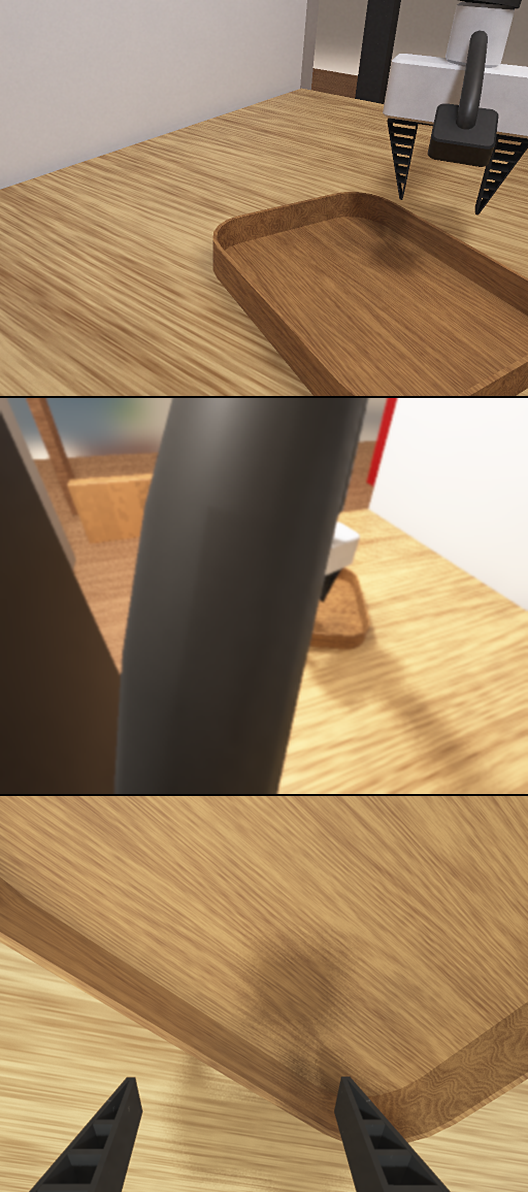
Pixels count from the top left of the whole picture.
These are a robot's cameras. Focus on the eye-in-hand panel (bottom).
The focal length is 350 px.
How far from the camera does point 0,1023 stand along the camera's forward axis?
7.60 inches

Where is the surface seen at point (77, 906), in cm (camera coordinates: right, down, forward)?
(-9.0, -4.2, 16.1)

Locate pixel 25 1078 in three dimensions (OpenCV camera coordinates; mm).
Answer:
(-154, 55, 215)

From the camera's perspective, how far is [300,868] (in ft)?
0.532

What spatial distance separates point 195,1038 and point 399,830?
13.1 cm

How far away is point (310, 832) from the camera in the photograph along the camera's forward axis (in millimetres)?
155

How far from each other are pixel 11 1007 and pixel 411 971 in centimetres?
22.1

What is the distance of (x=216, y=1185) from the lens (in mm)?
281

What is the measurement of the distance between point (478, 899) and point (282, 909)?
9.2 centimetres

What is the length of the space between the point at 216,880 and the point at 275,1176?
230mm

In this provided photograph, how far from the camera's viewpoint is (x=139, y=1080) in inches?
8.72

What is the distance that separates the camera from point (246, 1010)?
197 mm

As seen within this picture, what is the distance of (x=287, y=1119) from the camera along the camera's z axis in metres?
0.247

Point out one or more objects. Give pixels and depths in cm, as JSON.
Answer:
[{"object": "tray", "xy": [291, 930], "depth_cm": 17.6}]

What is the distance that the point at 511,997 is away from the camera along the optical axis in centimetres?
20.6
